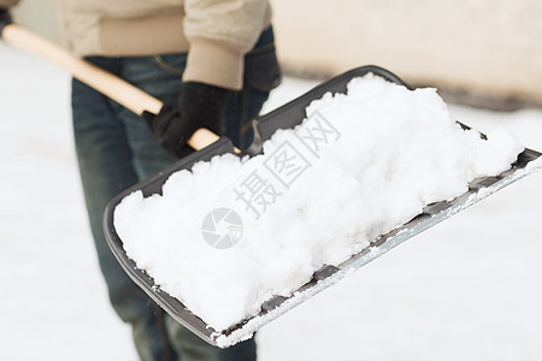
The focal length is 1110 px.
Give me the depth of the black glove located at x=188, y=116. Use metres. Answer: The black glove located at x=188, y=116 sits about 1.590 m away.
